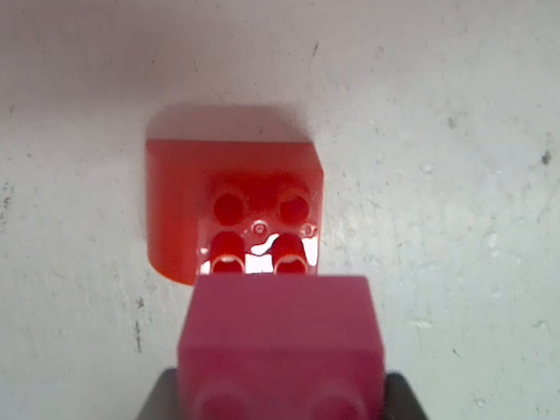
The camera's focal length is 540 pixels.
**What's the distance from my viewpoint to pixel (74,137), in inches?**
The camera sees pixel (74,137) at a depth of 5.8 in.

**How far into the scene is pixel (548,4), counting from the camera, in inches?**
From the lens, pixel (548,4) is about 5.6 in away.

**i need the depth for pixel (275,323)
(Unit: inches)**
In camera coordinates, pixel (275,323) has a depth of 3.7 in.

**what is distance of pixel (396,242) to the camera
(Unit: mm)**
Seen from the camera, pixel (396,242) lies at a depth of 168 mm.

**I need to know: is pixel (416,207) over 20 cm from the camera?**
No

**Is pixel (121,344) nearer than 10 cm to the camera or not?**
No

